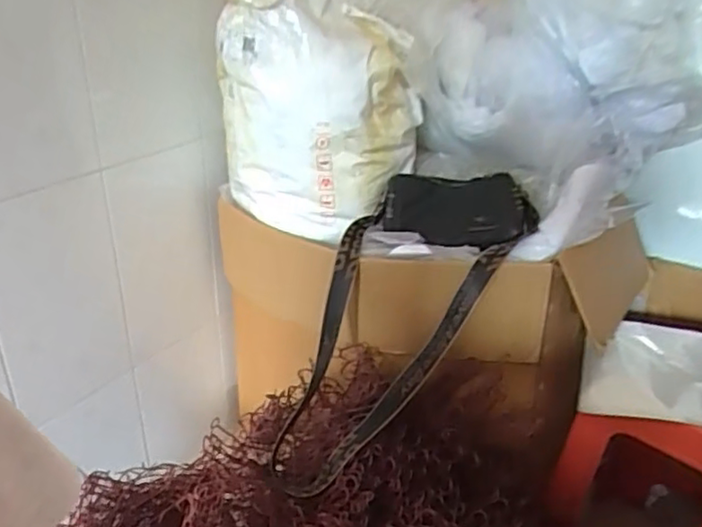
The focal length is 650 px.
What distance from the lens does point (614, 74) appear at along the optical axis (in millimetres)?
1145

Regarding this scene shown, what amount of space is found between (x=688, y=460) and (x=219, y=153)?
946 mm

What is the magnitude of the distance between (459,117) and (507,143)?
3.89 inches

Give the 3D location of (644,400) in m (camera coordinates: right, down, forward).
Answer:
(0.421, 0.200, 0.975)

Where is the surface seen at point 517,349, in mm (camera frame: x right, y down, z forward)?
(262, 138, 1059)

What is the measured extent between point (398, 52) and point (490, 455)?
686 millimetres

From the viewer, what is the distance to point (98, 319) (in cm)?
122.3

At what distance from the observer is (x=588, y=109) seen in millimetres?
1196

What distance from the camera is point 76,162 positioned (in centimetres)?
111.6

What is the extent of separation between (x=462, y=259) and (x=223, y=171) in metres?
0.524

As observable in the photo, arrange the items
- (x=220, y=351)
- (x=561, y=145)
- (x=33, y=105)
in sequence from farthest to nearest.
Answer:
1. (x=220, y=351)
2. (x=561, y=145)
3. (x=33, y=105)

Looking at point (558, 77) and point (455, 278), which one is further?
point (558, 77)

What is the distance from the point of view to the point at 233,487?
1031 millimetres

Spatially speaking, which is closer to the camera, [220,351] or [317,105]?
[317,105]

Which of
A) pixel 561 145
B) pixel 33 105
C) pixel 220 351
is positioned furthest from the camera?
pixel 220 351

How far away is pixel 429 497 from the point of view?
0.999 metres

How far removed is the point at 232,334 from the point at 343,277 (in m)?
0.488

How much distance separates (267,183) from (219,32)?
0.829 ft

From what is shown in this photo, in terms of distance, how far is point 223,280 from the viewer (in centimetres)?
140.2

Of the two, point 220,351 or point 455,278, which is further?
point 220,351

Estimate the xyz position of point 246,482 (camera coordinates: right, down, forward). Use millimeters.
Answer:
(-172, 359, 1038)

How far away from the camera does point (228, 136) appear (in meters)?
1.199

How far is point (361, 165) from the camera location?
1.099 meters
